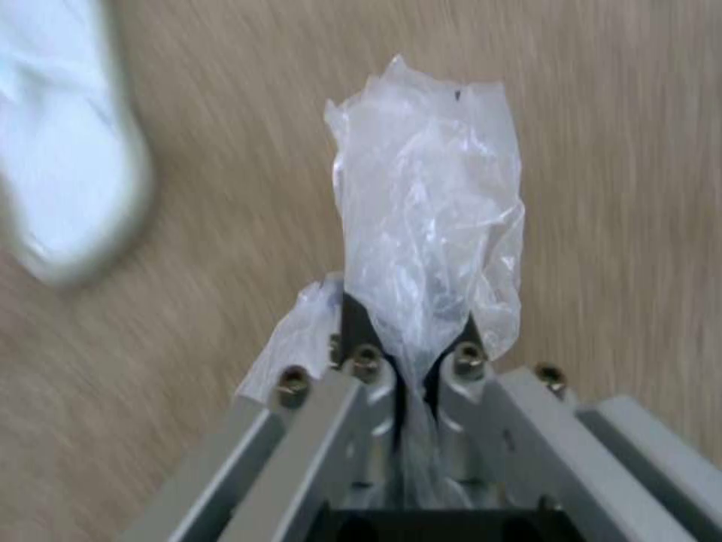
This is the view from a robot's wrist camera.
* **point <203, 357> observed depth (mm):** 170
* **more distant: point <638, 44> or point <437, 147>:** point <638, 44>
* **the white slipper @ <68, 150> camera distance (mm):** 194
* **shallower of point <156, 188> and point <665, 288>:** point <665, 288>
* **3D distance between the white slipper @ <68, 150> and point <398, 35> (mm):** 191
* **3D distance between point <203, 357> and point <156, 188> (mm):** 86
* **point <271, 310> depth estimate (mm):** 173
* **point <398, 35> z-depth (mm):** 219
